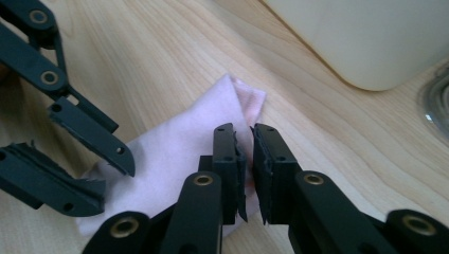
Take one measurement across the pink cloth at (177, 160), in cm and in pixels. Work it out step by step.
True span ≈ 11.7 cm
Edges: (79, 228), (263, 101)
Apparent span = √((263 - 79)² + (228 - 101)²) = 224 px
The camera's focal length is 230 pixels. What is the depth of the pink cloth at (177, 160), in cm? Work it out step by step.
Depth = focal length · true span / apparent span = 230 · 11.7 / 224 = 12.0 cm
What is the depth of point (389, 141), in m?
0.137
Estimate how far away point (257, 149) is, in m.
0.080
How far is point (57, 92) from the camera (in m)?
0.089
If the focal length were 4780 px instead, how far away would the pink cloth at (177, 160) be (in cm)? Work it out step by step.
Depth = focal length · true span / apparent span = 4780 · 11.7 / 224 = 249.7 cm
